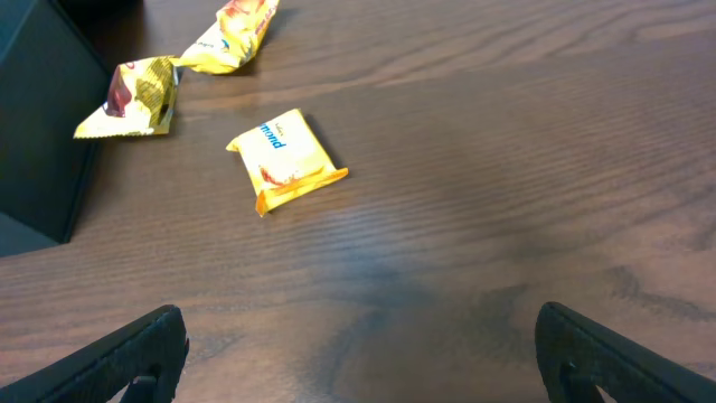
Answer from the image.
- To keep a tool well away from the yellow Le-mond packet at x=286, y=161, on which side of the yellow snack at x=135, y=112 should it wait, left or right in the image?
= left
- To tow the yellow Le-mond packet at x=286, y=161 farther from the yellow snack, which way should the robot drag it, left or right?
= right
